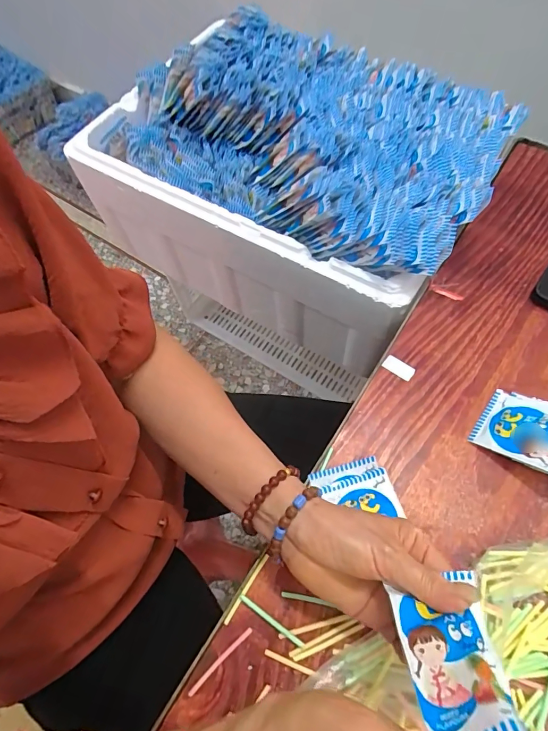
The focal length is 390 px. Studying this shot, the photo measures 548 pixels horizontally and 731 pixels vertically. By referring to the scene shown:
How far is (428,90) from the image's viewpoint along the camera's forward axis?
23.03 inches

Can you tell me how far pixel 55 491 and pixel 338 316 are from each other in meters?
0.389

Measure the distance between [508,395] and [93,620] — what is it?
445 millimetres

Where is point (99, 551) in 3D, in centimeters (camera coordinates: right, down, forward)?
(-15.1, 16.1, 34.2)

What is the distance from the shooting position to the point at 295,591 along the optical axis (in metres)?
0.329

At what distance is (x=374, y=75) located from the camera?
0.606 meters

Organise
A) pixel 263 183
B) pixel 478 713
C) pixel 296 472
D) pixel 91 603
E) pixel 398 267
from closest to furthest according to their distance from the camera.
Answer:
pixel 478 713
pixel 296 472
pixel 91 603
pixel 398 267
pixel 263 183

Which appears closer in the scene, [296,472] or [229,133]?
[296,472]

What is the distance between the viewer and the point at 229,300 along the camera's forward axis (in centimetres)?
69.5

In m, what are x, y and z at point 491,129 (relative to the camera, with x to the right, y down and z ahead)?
(0.297, -0.322, 0.538)

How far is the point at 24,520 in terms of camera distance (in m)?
0.229

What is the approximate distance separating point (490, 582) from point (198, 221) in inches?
20.57

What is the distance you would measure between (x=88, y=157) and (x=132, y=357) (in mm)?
434

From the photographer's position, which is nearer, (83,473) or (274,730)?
(274,730)

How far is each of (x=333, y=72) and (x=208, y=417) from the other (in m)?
0.596

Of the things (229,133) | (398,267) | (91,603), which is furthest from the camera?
(229,133)

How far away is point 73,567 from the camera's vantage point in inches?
13.08

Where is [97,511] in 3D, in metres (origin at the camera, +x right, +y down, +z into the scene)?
(-0.138, 0.115, 0.311)

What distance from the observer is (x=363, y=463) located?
37.1 centimetres

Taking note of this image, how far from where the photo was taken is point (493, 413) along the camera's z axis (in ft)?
1.278

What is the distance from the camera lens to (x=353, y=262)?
0.476 meters

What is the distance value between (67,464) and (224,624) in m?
0.181

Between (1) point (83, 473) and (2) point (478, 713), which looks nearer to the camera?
(2) point (478, 713)
